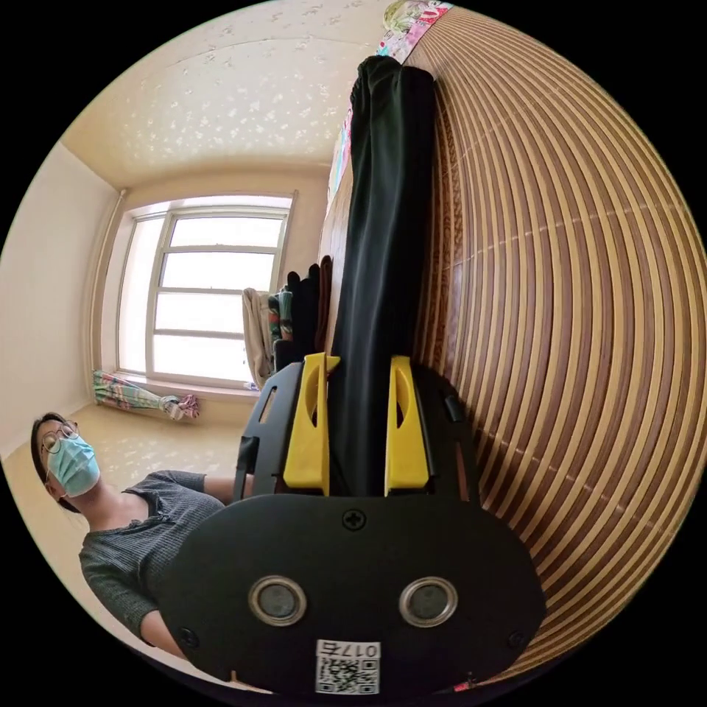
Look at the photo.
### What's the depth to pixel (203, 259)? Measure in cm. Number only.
158.0

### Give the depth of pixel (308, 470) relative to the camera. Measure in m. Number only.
0.062

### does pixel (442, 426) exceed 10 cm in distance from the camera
No.

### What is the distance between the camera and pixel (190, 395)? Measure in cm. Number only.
158.7

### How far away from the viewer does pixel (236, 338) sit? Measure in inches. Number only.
67.7

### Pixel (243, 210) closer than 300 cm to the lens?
Yes.

